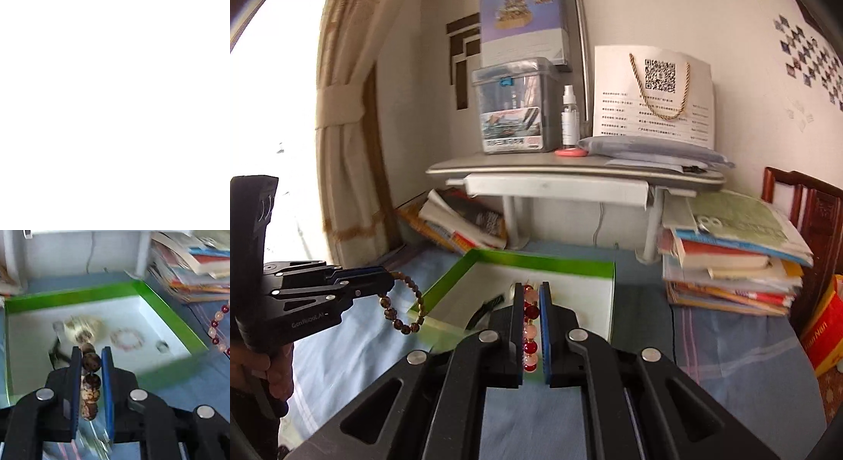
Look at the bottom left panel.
camera depth of the watch at pixel (83, 329) - 358mm
point (82, 251) depth value - 552mm
front-most of point (107, 263), the green box at pixel (175, 328) - the green box at pixel (175, 328)
the watch at pixel (83, 329) / point (70, 332) distance - 24mm
point (17, 302) vs point (225, 277) nearer - point (17, 302)
estimated depth of point (70, 332) - 363mm
sensor-to-point (83, 448) distance - 257mm
depth at point (175, 327) - 366mm
